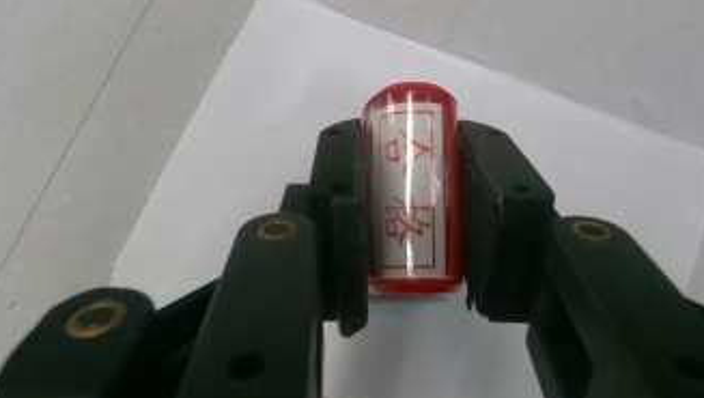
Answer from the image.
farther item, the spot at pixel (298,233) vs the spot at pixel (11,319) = spot at pixel (11,319)
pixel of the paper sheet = (565,164)
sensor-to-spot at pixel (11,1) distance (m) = 0.154
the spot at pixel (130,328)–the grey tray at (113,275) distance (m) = No grey tray in view
